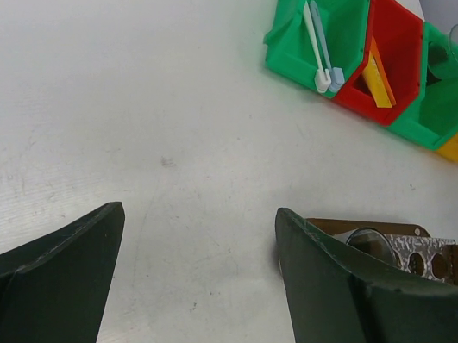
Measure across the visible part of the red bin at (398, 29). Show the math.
Real span ≈ 18.3 cm
Edge pixels: (370, 119), (408, 10)
Apparent span = √((408 - 370)² + (119 - 10)²) = 115 px
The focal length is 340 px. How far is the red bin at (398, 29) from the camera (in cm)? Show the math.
Distance = focal length × real span / apparent span = 340 × 18.3 / 115 = 54.1 cm
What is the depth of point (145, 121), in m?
0.408
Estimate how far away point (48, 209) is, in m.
0.349
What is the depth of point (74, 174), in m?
0.365
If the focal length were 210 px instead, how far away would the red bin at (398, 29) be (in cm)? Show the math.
Distance = focal length × real span / apparent span = 210 × 18.3 / 115 = 33.4 cm
